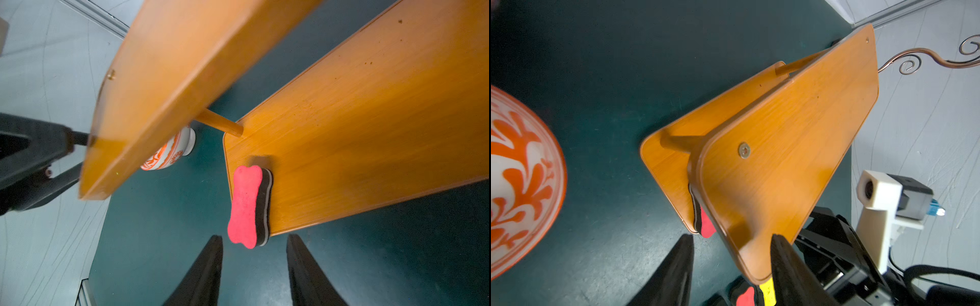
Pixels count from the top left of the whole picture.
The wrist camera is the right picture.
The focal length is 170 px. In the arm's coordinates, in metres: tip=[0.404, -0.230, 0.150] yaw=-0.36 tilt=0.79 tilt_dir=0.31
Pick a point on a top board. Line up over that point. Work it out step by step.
Top board: at (781, 145)
Where the gripper would land: (732, 244)
Offset right in the image ≈ 0.033 m
Offset up in the image ≈ 0.052 m
Image right, in the arm's axes = (cos(yaw), sin(yaw)) = (cos(-0.36), sin(-0.36)) = (0.936, -0.352)
Image up, in the arm's axes = (-sin(yaw), cos(yaw)) = (0.352, 0.936)
Move = offset right × image right + offset up × image up = 0.033 × (0.936, -0.352) + 0.052 × (0.352, 0.936) = (0.049, 0.037) m
New position = tip + move = (0.404, -0.230) + (0.049, 0.037) = (0.453, -0.193) m
Length of the move = √(0.049² + 0.037²) = 0.061 m
Lined up before moving (within 0.02 m)? 0.061 ≥ 0.02, so no
